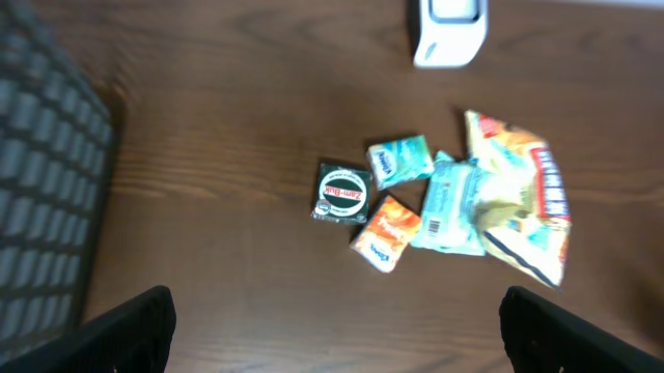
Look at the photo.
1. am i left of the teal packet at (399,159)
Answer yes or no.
yes
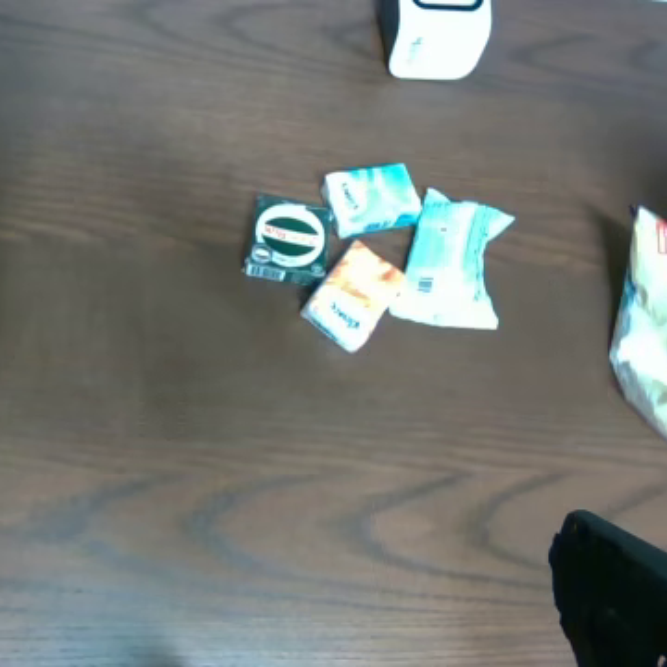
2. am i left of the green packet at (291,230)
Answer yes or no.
yes
